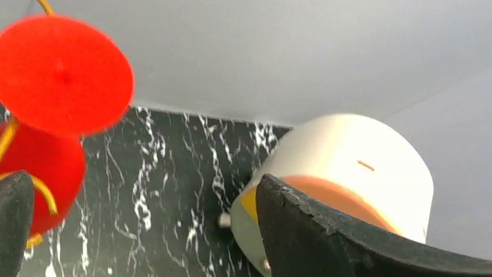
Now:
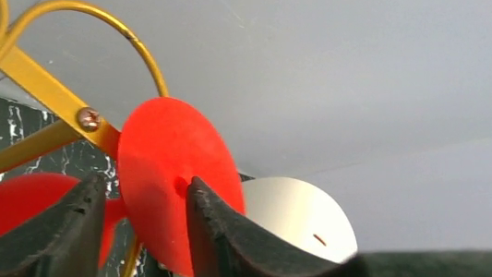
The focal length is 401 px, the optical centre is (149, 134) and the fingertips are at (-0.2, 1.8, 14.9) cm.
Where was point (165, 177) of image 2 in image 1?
[44, 75]
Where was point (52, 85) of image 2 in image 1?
out of view
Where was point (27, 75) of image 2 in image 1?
out of view
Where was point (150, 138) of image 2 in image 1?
[23, 45]
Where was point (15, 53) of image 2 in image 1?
out of view
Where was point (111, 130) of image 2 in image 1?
out of view
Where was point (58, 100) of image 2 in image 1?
out of view
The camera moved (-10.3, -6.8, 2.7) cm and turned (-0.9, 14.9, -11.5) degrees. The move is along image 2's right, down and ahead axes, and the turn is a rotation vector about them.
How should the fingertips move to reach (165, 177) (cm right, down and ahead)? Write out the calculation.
Same point in image 1: (44, 75)
Lens distortion: small
With the camera's turn undone = (44, 75) rotated by (0.9, -14.9, 11.5) degrees = (-61, 29)
Disparity in x = -61 - 165 = -226 px
Pixels from centre = -61 - 149 = -210 px
Depth = (focal length · move right - pixels from centre · move ahead) / disparity = (401 · (-10.3) - (-210) · 2.7) / (-226) = (-4130.3 - (-567)) / (-226) = -3563.3 / (-226) = 15.8 cm
Right of the camera = (x - centre x) · depth / focal length = (165 - 149) · 15.8 / 401 = 0.6 cm
Down from the camera = (y - centre y) · depth / focal length = (177 - 134) · 15.8 / 401 = 1.7 cm
From the fingertips = (right, down, depth) - fingertips = (0.6, 1.7, 15.8) - (-0.2, 1.8, 14.9) = (0.8, -0.1, 0.9) cm
Between the fingers? maybe
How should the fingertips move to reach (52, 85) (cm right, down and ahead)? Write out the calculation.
Same point in image 1: out of view, so can't triangulate
Estimated depth ≈ 14.4 cm
Right of the camera = (x - centre x) · depth / focal length = (52 - 149) · 14.4 / 401 = -3.5 cm
Down from the camera = (y - centre y) · depth / focal length = (85 - 134) · 14.4 / 401 = -1.8 cm
From the fingertips = (right, down, depth) - fingertips = (-3.5, -1.8, 14.4) - (-0.2, 1.8, 14.9) = (-3.3, -3.6, -0.5) cm
Between the fingers? no
